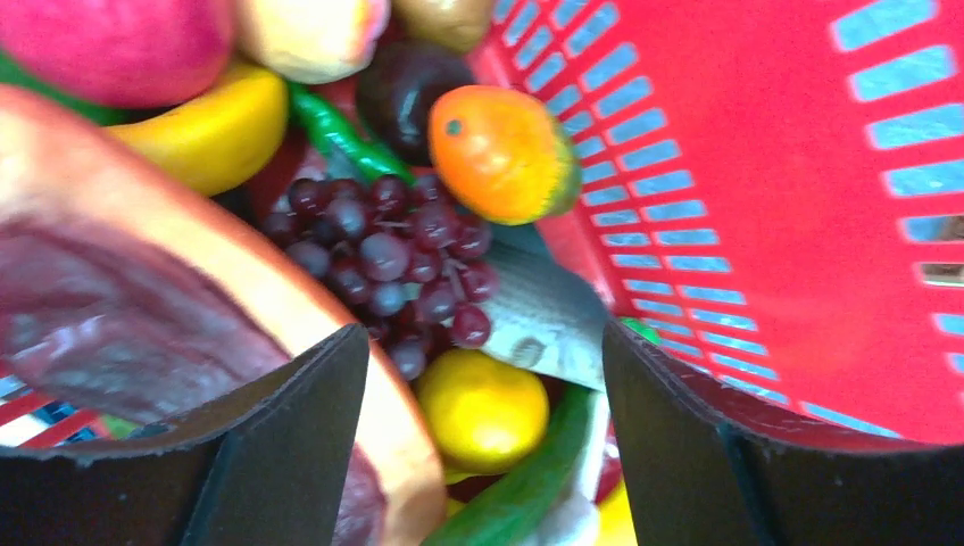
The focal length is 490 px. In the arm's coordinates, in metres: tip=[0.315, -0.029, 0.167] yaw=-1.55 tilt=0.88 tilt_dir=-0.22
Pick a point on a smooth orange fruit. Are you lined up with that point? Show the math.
Smooth orange fruit: at (500, 147)
Going straight down, the gripper lands at: (437, 309)
Error right in the picture ≈ 0.022 m
Error up in the picture ≈ 0.069 m
Picture right, in the arm's axes = (cos(yaw), sin(yaw)) = (cos(-1.55), sin(-1.55)) = (0.021, -1.000)
Picture up, in the arm's axes = (-sin(yaw), cos(yaw)) = (1.000, 0.021)
Move = error right × picture right + error up × picture up = 0.022 × (0.021, -1.000) + 0.069 × (1.000, 0.021) = (0.069, -0.021) m
New position = tip + move = (0.315, -0.029) + (0.069, -0.021) = (0.384, -0.050) m
Length of the move = √(0.069² + (-0.021)²) = 0.072 m
Lined up (within 0.02 m)? 0.072 ≥ 0.02, so no
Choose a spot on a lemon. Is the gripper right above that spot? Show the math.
Lemon: at (483, 398)
Going straight down, the gripper lands at: (437, 309)
Error right in the picture ≈ 0.025 m
Error up in the picture ≈ -0.048 m
Picture right, in the arm's axes = (cos(yaw), sin(yaw)) = (cos(-1.55), sin(-1.55)) = (0.021, -1.000)
Picture up, in the arm's axes = (-sin(yaw), cos(yaw)) = (1.000, 0.021)
Move = error right × picture right + error up × picture up = 0.025 × (0.021, -1.000) + (-0.048) × (1.000, 0.021) = (-0.047, -0.026) m
New position = tip + move = (0.315, -0.029) + (-0.047, -0.026) = (0.268, -0.055) m
Length of the move = √((-0.047)² + (-0.026)²) = 0.054 m
Lined up (within 0.02 m)? 0.054 ≥ 0.02, so no
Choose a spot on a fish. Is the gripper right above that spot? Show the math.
Fish: at (547, 312)
Going straight down, the gripper lands at: (437, 309)
Error right in the picture ≈ 0.059 m
Error up in the picture ≈ -0.005 m
Picture right, in the arm's axes = (cos(yaw), sin(yaw)) = (cos(-1.55), sin(-1.55)) = (0.021, -1.000)
Picture up, in the arm's axes = (-sin(yaw), cos(yaw)) = (1.000, 0.021)
Move = error right × picture right + error up × picture up = 0.059 × (0.021, -1.000) + (-0.005) × (1.000, 0.021) = (-0.004, -0.059) m
New position = tip + move = (0.315, -0.029) + (-0.004, -0.059) = (0.311, -0.088) m
Length of the move = √((-0.004)² + (-0.059)²) = 0.059 m
Lined up (within 0.02 m)? 0.059 ≥ 0.02, so no
